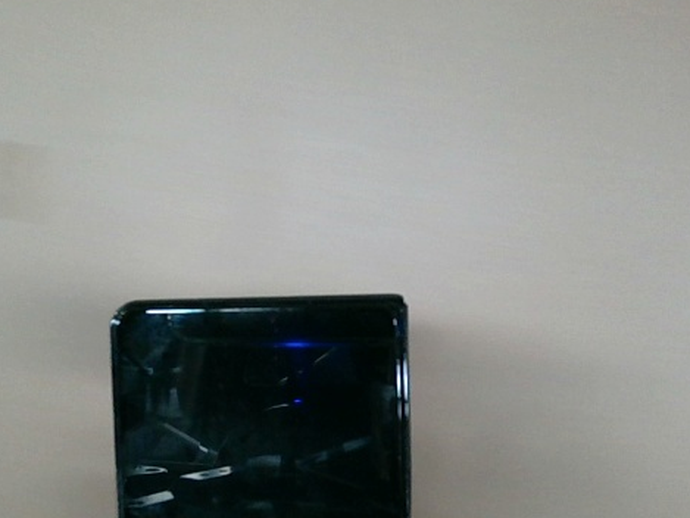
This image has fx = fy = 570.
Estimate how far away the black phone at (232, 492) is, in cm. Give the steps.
Actual size ≈ 6.7 cm
Edges: (118, 495), (408, 488)
Size in the image = √((408 − 118)² + (495 − 488)²) = 290 px
Distance from the camera = focal length × actual size / size in the image = 570 × 6.7 / 290 = 13.2 cm
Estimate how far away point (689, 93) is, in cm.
21.4
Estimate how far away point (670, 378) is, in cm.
22.7
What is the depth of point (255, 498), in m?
0.131
